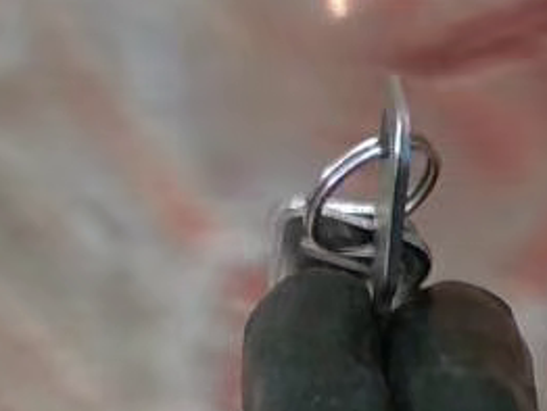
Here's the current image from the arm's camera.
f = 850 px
The z-distance from the camera to point x=243, y=103 is 9 inches.
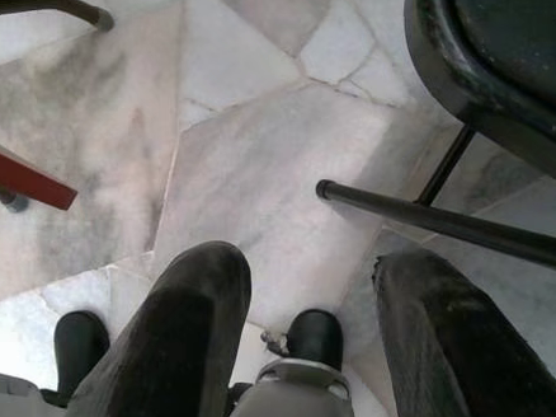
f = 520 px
The z-distance from the camera to the marble floor at x=244, y=164 is 27 inches.
